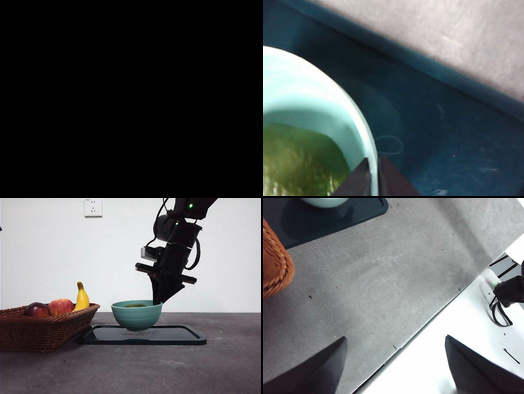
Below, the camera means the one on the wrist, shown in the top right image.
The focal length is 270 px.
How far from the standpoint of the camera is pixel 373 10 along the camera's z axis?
0.614 ft

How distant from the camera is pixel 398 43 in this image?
0.184 metres

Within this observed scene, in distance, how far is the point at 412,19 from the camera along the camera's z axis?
0.605 feet

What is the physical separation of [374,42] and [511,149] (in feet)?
0.361

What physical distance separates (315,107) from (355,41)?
55 millimetres

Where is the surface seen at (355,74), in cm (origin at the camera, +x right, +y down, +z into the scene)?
(-2.6, -1.6, 18.5)

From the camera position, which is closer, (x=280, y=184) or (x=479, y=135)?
(x=280, y=184)

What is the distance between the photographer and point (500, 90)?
0.177m

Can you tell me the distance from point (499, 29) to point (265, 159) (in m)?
0.157

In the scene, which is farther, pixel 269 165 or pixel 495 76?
pixel 495 76

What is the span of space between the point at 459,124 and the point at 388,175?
8.8 centimetres

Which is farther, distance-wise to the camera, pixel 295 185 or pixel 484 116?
pixel 484 116

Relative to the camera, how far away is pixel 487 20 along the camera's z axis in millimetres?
180

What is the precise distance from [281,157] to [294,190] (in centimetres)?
1.7

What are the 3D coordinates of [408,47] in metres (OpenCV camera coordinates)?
(0.010, -0.034, 0.183)

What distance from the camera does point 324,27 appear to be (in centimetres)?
18.8

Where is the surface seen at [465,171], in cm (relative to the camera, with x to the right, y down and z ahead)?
(4.5, 4.6, 17.5)

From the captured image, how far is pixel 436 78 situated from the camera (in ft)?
0.583

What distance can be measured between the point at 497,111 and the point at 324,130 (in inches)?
4.22

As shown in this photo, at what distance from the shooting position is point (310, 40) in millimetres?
189

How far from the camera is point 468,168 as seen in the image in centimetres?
17.5
